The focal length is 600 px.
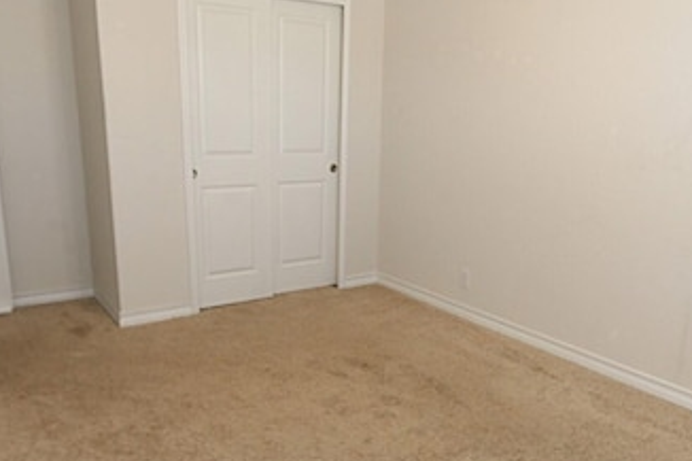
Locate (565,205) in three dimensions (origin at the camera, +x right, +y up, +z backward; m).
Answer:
(1.19, 0.14, -3.13)

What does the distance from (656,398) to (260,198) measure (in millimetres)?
2667

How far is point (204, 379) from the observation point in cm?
300

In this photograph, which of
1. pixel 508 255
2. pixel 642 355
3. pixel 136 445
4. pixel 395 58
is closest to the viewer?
pixel 136 445

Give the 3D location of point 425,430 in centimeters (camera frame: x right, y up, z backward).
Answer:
(35, -86, -253)

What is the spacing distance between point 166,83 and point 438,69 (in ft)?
5.50

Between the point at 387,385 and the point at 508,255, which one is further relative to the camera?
the point at 508,255

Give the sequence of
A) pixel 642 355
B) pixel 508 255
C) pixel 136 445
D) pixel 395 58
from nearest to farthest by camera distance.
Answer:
1. pixel 136 445
2. pixel 642 355
3. pixel 508 255
4. pixel 395 58

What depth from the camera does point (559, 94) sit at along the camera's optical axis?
10.1ft

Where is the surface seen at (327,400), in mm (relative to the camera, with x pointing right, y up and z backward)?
(-76, -795, -2794)

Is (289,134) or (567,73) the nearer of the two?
(567,73)

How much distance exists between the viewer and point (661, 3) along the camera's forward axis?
2594 millimetres

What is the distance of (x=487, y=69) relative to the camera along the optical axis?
137 inches

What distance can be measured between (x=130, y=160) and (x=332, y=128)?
139cm

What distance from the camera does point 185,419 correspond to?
263 centimetres

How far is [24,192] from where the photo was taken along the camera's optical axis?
389cm

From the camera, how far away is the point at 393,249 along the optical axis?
443 cm

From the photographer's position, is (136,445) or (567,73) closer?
(136,445)

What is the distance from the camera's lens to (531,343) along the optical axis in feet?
11.2

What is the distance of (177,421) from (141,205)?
1.49m

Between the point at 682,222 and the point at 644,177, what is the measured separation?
0.27 meters

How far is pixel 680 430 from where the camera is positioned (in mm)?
2521

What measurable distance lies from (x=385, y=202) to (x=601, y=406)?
86.9 inches
